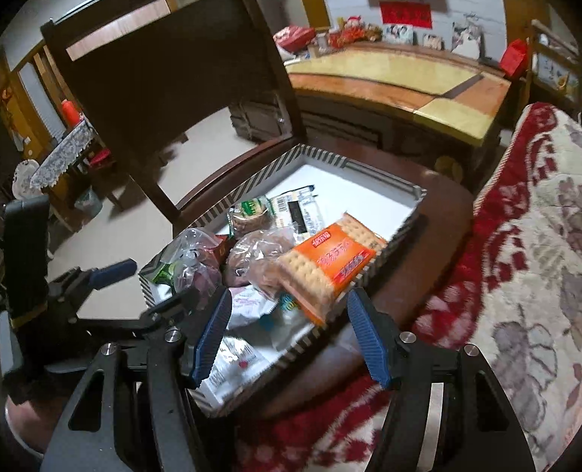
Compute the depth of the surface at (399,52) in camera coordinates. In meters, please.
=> Roughly 0.905 m
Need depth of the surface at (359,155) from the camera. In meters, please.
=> Roughly 0.369 m
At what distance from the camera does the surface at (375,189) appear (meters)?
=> Roughly 0.301 m
